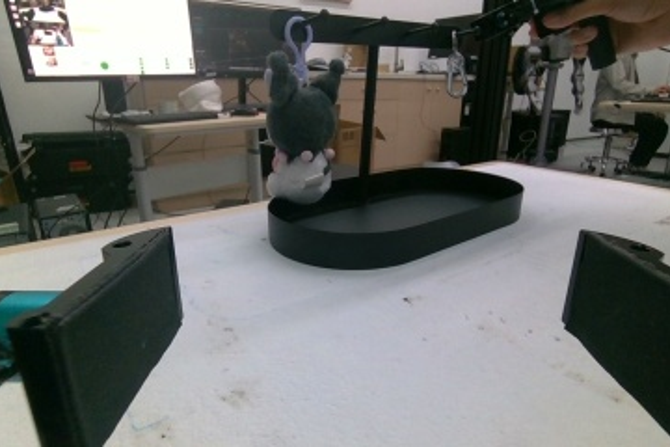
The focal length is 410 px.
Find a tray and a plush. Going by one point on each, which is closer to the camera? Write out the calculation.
Tray: pixel (393, 216), depth ≈ 42.6 cm
Plush: pixel (302, 116), depth ≈ 33.5 cm
Compare the depths: 33.5 < 42.6
Answer: plush
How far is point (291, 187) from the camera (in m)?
0.355
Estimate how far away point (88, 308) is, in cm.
6.4
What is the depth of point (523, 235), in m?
0.378
